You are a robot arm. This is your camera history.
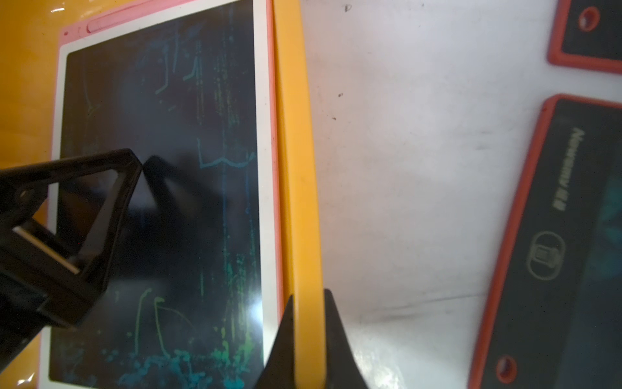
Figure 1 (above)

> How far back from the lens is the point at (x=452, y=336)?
about 10.7 centimeters
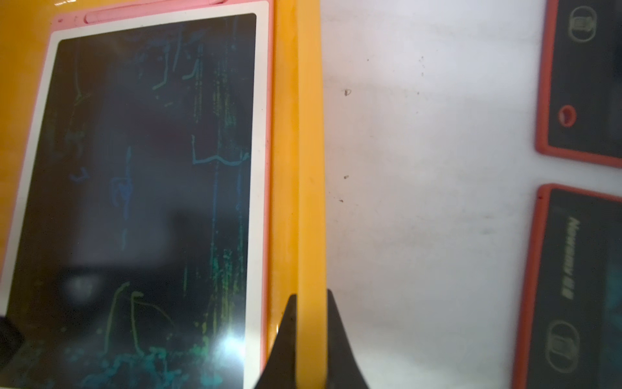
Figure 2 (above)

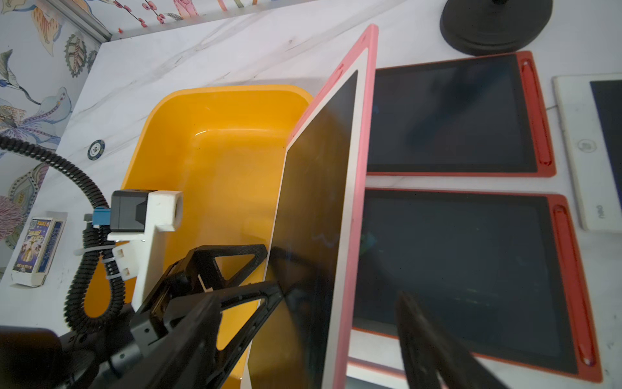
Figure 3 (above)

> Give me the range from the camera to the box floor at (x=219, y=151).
about 33.6 centimeters
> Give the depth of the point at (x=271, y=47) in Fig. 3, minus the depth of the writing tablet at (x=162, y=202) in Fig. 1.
24.3 centimeters
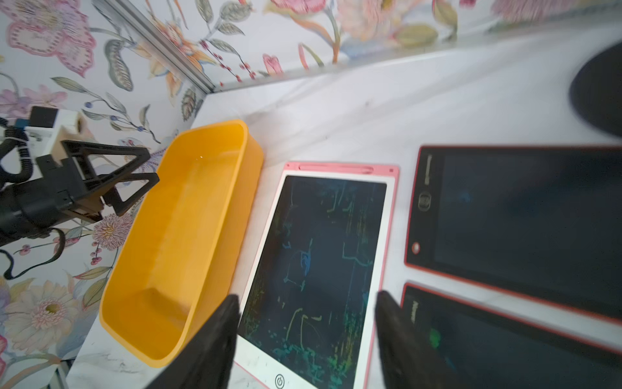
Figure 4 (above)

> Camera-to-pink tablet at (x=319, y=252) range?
about 29.0 centimeters
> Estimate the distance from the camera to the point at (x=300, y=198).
about 33.5 centimeters
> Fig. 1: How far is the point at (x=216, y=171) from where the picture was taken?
about 12.2 centimeters
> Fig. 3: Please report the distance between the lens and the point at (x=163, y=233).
about 18.2 centimeters
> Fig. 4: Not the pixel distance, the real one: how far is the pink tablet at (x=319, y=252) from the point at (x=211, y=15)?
about 50.3 centimeters
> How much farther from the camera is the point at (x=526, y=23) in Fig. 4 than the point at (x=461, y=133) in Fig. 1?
17.9 centimeters
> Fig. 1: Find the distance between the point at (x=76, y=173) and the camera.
about 11.1 centimeters
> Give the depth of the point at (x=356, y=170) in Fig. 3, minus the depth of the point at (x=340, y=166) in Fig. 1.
-2.2 centimeters
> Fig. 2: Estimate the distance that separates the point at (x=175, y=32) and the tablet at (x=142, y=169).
about 8.2 centimeters
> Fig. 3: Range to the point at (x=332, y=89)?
about 16.6 centimeters
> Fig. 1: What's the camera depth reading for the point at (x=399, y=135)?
about 11.9 centimeters
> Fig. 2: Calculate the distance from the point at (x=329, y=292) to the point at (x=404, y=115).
about 10.2 centimeters
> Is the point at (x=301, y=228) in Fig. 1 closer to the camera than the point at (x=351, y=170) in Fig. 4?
yes
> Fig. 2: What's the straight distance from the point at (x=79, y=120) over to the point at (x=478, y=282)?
about 24.5 centimeters
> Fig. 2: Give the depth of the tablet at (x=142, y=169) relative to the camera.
about 12.5 centimeters
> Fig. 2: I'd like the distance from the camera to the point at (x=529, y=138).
about 11.7 centimeters
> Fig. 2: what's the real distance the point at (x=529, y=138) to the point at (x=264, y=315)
about 16.7 centimeters
